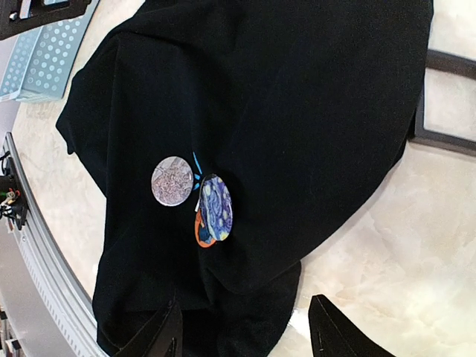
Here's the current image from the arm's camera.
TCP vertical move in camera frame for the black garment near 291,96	Up.
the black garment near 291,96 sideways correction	31 millimeters right.
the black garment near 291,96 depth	148 millimeters.
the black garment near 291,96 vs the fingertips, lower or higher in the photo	Higher.
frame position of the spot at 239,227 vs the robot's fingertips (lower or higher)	Higher.
